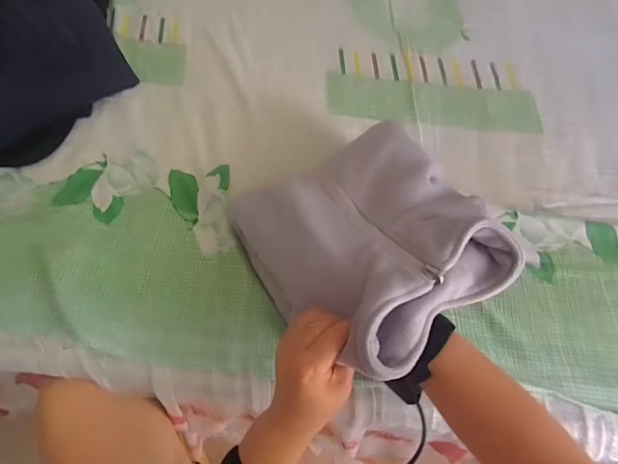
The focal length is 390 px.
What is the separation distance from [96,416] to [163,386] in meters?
0.086

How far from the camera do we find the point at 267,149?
580 mm

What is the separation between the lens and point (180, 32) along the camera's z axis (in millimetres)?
669

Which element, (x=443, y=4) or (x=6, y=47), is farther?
(x=443, y=4)

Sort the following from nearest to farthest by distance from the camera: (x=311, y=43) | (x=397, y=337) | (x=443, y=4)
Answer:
(x=397, y=337)
(x=311, y=43)
(x=443, y=4)

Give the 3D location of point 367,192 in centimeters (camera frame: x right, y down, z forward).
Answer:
(6.3, -4.4, 43.5)

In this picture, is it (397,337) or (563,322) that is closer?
(397,337)

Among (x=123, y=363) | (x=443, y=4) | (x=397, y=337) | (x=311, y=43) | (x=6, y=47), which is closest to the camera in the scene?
(x=397, y=337)

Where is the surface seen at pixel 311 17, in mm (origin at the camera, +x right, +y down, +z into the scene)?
(4, -387, 708)

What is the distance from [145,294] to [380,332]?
28.2 cm

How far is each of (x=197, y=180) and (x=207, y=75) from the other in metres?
0.198

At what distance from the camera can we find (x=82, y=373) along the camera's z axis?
1.388 feet

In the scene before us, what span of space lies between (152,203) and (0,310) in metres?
0.214

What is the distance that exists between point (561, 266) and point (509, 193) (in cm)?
11.8

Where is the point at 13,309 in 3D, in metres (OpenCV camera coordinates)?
(-0.341, 0.090, 0.423)

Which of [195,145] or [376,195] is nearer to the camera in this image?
[376,195]

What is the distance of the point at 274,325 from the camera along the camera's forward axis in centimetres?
45.5

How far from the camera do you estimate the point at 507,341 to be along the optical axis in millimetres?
484

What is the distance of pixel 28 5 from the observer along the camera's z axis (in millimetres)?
489

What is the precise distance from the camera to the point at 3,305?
423mm

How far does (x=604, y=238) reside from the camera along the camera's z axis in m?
0.564

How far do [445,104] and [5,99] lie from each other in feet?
2.165

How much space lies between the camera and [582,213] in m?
0.576
